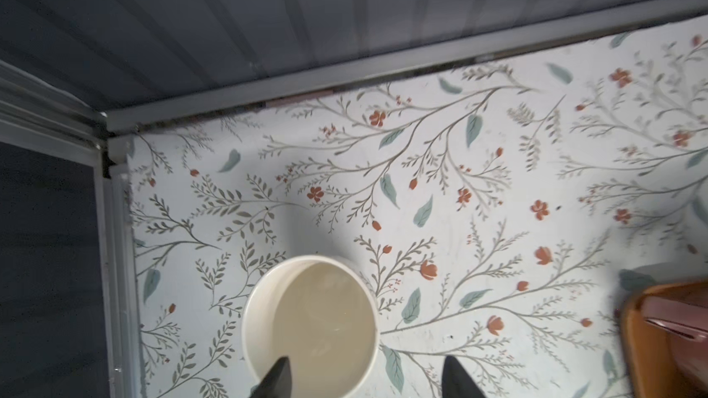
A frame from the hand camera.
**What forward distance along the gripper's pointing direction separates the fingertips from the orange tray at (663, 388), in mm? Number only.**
88

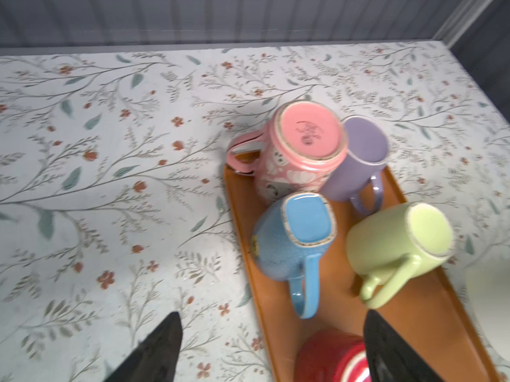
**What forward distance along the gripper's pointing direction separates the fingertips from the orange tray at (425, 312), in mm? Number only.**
148

